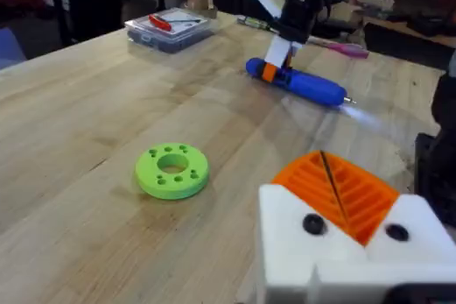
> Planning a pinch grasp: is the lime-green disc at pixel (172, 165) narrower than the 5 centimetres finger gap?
No
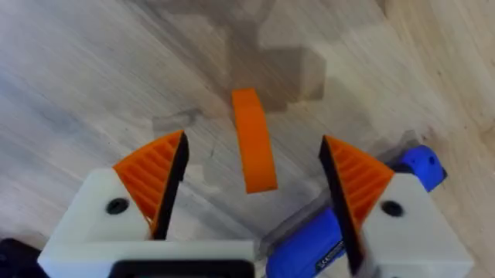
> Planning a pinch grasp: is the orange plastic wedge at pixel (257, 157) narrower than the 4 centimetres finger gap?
Yes
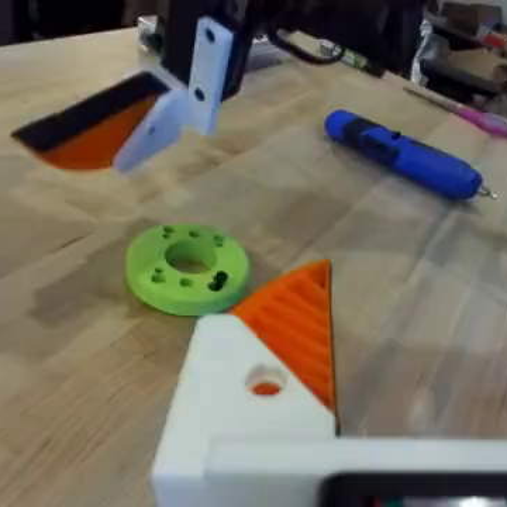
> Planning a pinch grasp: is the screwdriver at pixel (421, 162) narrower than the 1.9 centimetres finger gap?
No
